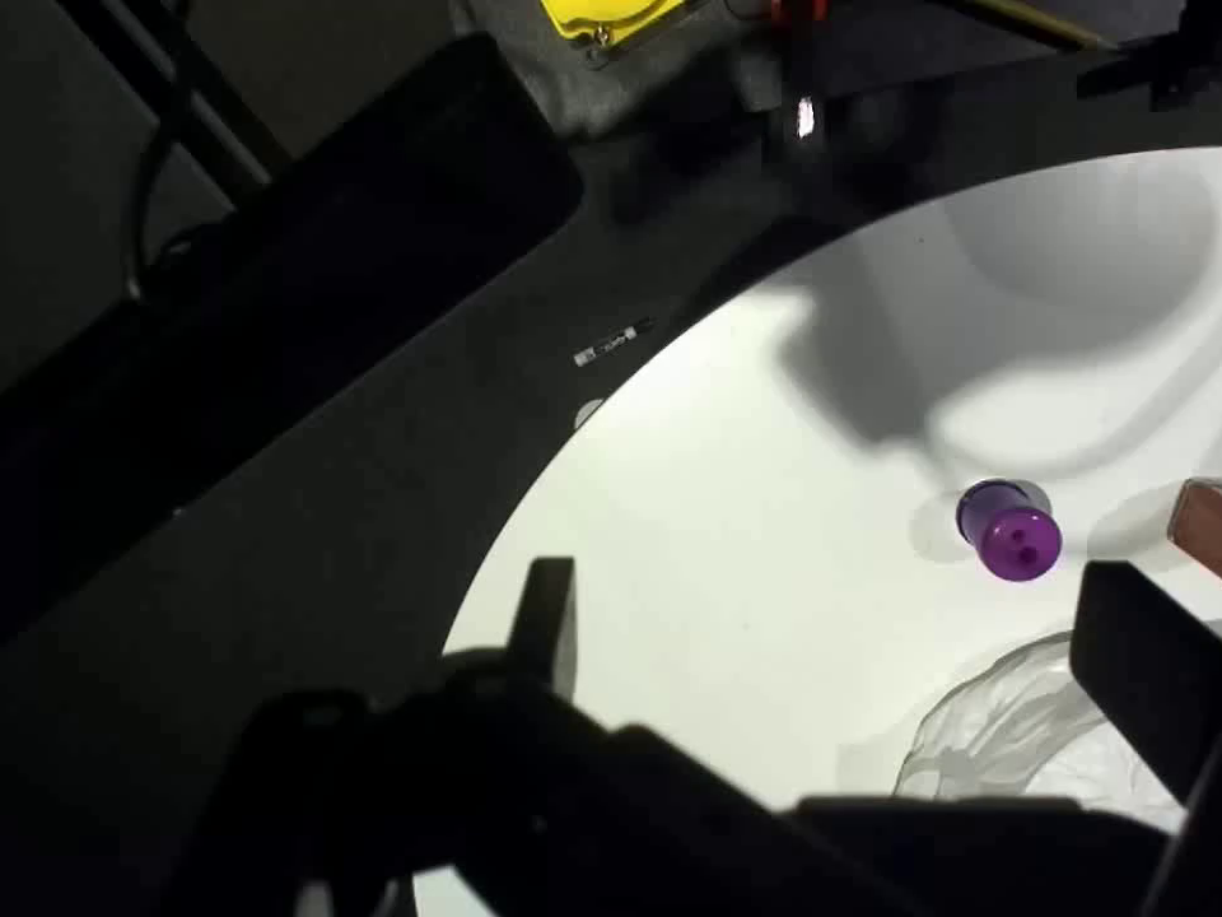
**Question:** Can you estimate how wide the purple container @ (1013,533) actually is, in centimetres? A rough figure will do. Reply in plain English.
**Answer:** Side to side, the width of the purple container @ (1013,533) is about 4 cm.

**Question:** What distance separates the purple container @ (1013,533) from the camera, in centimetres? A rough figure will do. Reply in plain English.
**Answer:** Looking through the camera, the purple container @ (1013,533) is about 51 cm away.

